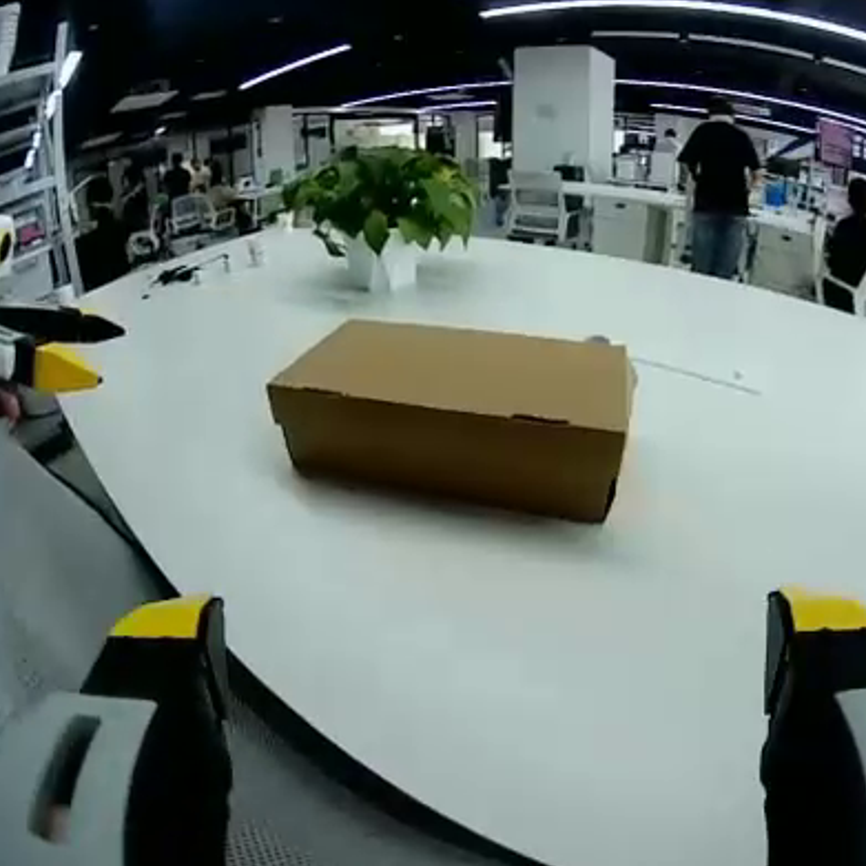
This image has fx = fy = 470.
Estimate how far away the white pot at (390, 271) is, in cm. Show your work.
Real size ~ 14.1 cm
Opposite edges: (348, 261), (417, 261)
Size in the image = 417 - 348 = 69 px
Distance = focal length * real size / size in the image = 470 * 14.1 / 69 = 96.0 cm
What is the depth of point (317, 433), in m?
0.389
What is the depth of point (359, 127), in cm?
574.8
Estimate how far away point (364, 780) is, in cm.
19.3
